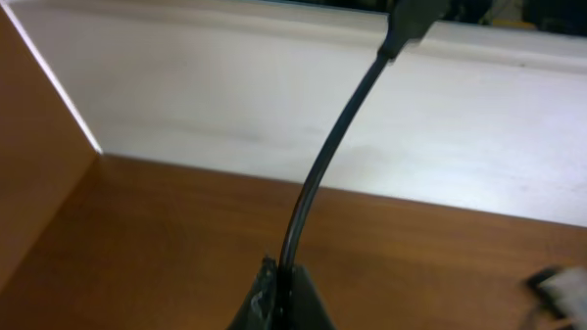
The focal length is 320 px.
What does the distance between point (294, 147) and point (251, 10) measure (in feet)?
0.924

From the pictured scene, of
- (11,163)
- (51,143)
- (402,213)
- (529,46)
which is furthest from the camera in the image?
(402,213)

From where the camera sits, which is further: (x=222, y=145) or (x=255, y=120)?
(x=222, y=145)

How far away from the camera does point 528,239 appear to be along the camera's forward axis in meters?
0.710

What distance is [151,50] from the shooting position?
0.499m

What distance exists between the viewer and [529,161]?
23.19 inches

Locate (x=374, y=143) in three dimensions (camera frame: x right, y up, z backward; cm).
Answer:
(15.6, 4.1, -61.4)

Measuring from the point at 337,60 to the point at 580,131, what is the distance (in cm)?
42.1

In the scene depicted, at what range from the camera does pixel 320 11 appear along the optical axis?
1.357ft

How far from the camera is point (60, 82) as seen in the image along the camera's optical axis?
0.583 m

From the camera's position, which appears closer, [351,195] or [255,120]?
[255,120]

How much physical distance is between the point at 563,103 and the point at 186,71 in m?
0.592

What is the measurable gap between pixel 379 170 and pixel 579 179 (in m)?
0.372

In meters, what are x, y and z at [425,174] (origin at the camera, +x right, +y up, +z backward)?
(0.273, -0.020, -0.659)

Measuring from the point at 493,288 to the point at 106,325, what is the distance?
0.733m

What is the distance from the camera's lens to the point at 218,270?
623 mm

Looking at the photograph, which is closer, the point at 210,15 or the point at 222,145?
the point at 210,15

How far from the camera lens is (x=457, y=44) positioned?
1.404 feet

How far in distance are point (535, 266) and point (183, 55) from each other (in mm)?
803

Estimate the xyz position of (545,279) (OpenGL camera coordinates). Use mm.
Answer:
(242, -110, -304)

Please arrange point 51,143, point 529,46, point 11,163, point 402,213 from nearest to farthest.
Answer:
point 529,46 → point 11,163 → point 51,143 → point 402,213

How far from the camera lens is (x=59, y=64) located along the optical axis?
0.549 metres

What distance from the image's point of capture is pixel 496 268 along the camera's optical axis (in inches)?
25.94
